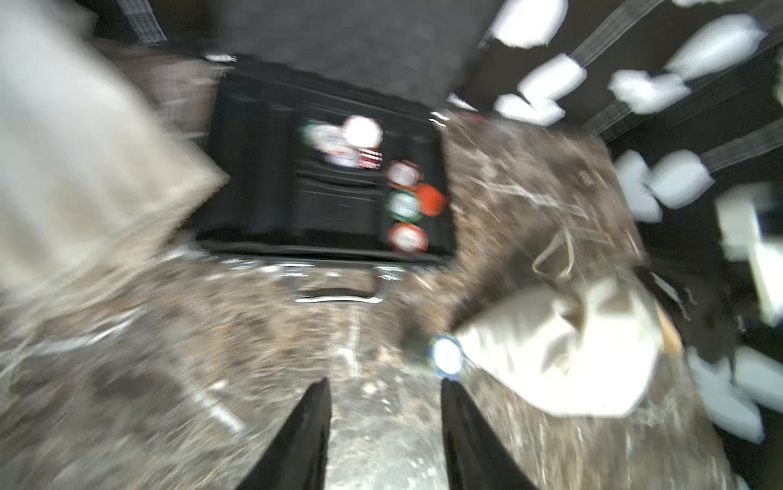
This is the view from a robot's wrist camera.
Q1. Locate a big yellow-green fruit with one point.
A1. I don't see any big yellow-green fruit in this image.

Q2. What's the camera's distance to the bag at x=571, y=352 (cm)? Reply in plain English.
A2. I'd estimate 27.7 cm.

